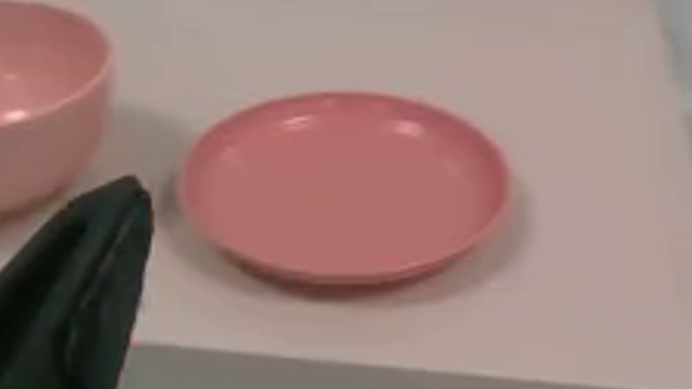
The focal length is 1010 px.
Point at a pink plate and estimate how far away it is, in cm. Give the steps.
Pixel: (341, 183)
Edge pixels: (180, 188), (508, 188)
Span in the image = 508 - 180 = 328 px
Real span: about 16.6 cm
Distance from the camera = focal length * real span / span in the image = 1010 * 16.6 / 328 = 51.1 cm
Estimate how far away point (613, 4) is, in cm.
76.2
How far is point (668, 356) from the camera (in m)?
0.447
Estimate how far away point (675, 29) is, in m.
0.976
